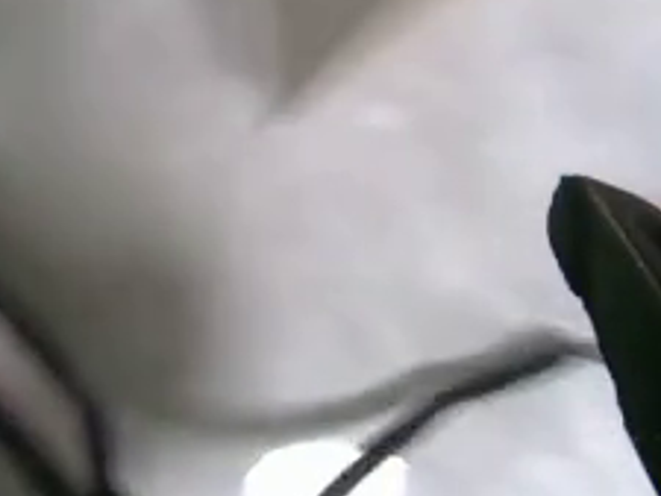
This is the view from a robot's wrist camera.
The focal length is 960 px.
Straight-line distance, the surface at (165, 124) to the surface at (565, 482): 16.5 inches.
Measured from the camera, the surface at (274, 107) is 30.3 inches away.
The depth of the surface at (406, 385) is 30.9 inches.
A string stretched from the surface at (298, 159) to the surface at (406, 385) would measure 7.7 inches.
